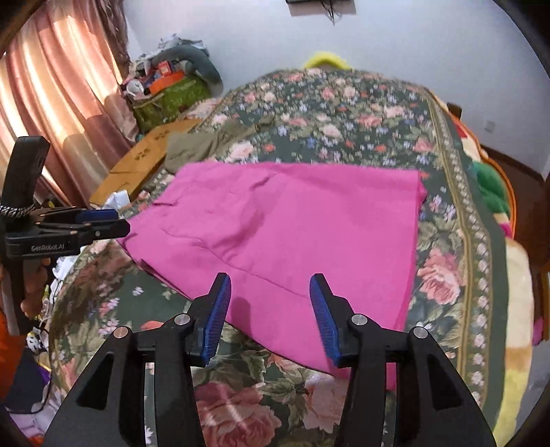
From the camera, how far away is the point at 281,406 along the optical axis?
98mm

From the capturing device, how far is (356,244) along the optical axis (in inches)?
7.47

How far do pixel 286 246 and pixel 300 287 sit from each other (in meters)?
0.046

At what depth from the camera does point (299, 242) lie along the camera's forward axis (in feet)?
0.649

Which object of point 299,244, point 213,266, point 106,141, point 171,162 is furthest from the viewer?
point 106,141

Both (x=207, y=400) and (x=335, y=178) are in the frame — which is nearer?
(x=207, y=400)

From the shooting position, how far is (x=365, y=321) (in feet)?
0.240

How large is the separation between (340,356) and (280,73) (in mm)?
853

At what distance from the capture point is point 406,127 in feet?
1.109

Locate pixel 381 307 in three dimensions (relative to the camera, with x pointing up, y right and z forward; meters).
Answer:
(-0.063, 0.090, 0.145)

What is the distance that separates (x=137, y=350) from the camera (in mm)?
62

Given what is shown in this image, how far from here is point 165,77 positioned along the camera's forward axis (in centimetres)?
112.2

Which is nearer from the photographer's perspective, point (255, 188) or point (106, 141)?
point (255, 188)

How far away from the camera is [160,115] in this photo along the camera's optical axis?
1.360 metres

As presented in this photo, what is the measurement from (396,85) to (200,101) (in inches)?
40.84

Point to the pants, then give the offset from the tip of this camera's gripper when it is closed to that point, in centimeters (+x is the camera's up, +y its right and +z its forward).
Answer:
(292, 234), offset (3.1, 2.2, 7.7)

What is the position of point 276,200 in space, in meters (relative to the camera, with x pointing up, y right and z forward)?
(0.032, 0.009, 0.245)

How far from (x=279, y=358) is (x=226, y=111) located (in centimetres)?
69.7
